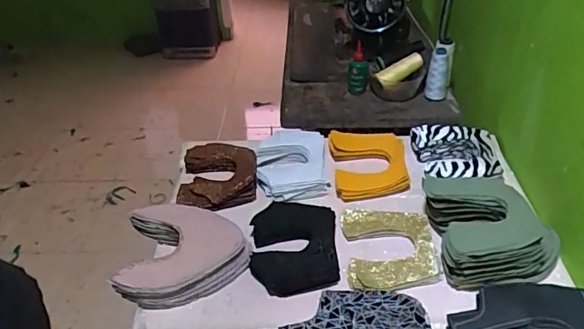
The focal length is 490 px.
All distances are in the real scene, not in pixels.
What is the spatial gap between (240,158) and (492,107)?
522mm

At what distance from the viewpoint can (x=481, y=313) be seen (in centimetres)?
62.8

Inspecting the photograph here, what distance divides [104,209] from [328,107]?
4.399 feet

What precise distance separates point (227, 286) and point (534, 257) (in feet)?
1.402

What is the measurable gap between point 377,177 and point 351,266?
0.209 m

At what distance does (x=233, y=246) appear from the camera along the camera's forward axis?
0.717 metres

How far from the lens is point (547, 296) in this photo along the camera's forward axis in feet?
2.083

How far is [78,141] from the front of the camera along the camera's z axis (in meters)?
2.555

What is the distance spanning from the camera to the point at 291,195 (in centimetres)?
84.3

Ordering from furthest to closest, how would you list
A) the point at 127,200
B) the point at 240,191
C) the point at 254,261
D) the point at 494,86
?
the point at 127,200 → the point at 494,86 → the point at 240,191 → the point at 254,261

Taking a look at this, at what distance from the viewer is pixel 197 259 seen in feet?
2.265

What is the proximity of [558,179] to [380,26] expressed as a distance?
0.643 metres

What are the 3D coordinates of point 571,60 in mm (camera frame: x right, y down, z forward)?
(448, -167, 784)

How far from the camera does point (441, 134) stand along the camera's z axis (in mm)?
906

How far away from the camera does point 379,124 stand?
3.568ft

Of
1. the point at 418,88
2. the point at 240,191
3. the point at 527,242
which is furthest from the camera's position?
the point at 418,88

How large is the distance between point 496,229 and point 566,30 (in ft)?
1.130

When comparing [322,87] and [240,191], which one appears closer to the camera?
[240,191]

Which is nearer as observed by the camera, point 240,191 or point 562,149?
point 562,149

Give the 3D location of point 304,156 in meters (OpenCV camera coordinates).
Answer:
(0.023, -0.016, 0.909)

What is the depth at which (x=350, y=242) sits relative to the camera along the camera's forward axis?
77.2cm

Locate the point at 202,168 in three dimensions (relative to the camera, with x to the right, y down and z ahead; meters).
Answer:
(-0.171, 0.007, 0.928)

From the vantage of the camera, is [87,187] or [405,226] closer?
[405,226]
